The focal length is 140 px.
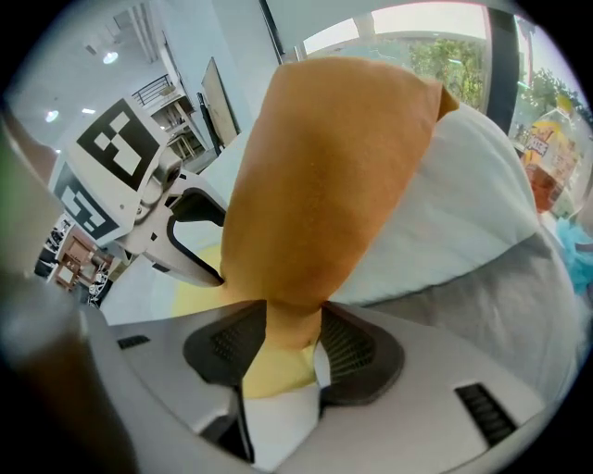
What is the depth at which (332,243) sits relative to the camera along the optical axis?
9.7 cm

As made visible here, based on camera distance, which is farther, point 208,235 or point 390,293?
point 208,235

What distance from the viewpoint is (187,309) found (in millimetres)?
266

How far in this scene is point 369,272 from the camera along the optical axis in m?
0.160

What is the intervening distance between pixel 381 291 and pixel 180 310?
43.4 centimetres

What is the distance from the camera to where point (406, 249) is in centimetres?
12.3

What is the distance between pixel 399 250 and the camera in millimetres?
129

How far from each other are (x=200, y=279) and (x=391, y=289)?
8.47 inches

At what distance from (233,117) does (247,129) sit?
0.775m

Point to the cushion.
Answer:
[324,184]

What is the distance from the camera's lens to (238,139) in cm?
34.4

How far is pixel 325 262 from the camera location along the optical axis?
0.101 m

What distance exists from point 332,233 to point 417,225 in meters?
0.097

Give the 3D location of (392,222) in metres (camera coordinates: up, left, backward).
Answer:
(0.013, -0.102, -0.129)

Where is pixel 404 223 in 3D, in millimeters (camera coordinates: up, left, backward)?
(11, -111, -121)

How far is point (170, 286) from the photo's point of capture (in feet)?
1.052

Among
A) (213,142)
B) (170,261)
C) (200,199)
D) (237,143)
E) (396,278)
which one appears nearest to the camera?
(170,261)

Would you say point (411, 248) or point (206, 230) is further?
point (206, 230)
